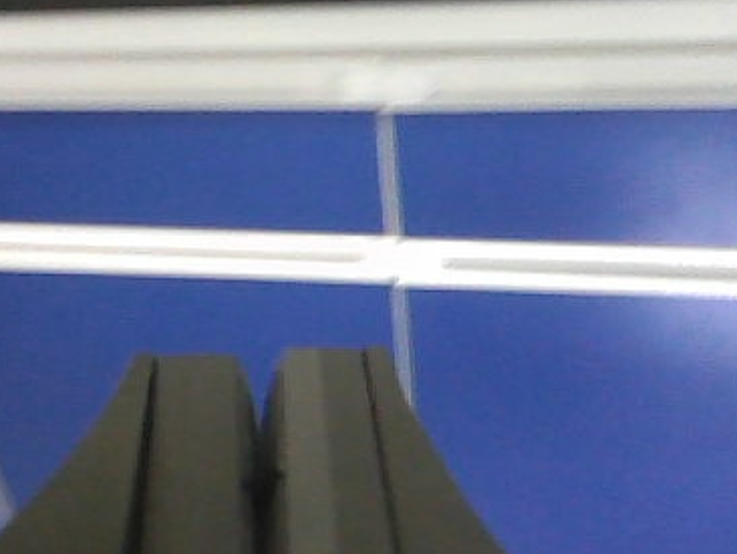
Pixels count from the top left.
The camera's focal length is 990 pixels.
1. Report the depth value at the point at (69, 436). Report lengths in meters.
0.871
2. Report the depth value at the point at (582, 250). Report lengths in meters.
0.652
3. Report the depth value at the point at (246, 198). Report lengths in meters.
0.654
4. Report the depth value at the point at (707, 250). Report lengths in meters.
0.639
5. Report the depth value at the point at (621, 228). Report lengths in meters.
0.635
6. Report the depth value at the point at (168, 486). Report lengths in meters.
0.097
